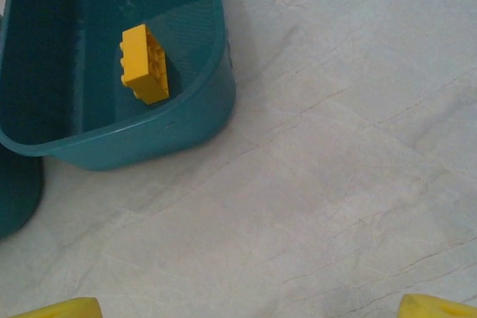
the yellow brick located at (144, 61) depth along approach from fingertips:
186 millimeters.
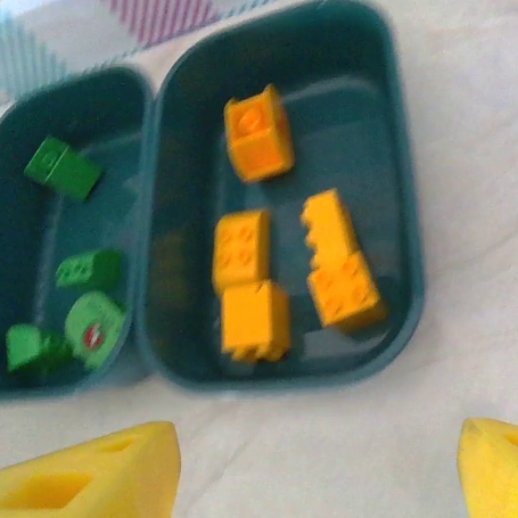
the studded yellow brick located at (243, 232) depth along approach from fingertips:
216 millimeters.
